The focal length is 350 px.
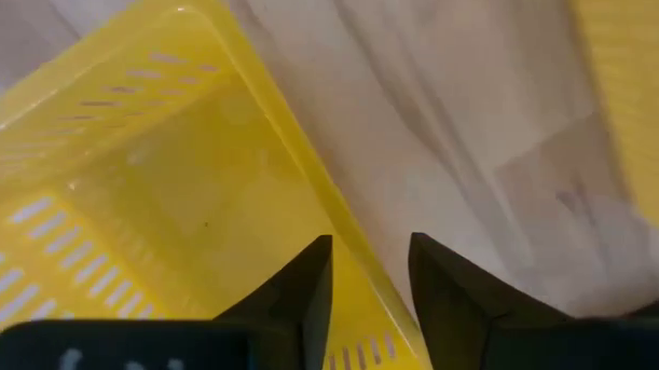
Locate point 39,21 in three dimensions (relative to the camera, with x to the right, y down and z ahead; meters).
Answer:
(-0.094, -0.053, 0.114)

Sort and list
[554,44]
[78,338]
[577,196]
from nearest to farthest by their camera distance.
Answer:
[78,338]
[554,44]
[577,196]

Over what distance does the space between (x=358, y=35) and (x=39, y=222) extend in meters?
0.13

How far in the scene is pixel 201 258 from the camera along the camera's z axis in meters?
0.15

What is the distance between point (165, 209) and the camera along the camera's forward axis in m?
0.14

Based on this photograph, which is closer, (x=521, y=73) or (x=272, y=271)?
(x=521, y=73)

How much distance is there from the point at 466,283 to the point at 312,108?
82mm

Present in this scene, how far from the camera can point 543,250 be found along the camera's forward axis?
6.02 inches

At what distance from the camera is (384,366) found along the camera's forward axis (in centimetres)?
15.0

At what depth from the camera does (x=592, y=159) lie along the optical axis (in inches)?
5.33

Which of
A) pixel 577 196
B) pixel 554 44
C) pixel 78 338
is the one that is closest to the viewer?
pixel 78 338

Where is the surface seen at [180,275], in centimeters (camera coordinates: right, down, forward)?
(-6.3, 3.9, 14.8)

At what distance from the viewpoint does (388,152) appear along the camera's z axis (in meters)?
0.13

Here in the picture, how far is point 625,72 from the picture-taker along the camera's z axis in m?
0.11

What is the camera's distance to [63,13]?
113 mm

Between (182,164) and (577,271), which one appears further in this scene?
(577,271)

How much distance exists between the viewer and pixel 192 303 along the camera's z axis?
15.4 centimetres

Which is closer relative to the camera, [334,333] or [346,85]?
[346,85]

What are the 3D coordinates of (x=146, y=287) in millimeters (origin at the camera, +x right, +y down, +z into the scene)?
(-78, 44, 148)

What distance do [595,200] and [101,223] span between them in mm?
202

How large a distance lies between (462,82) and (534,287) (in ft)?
0.35

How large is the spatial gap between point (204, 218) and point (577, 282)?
0.565ft

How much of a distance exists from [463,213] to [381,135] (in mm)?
50
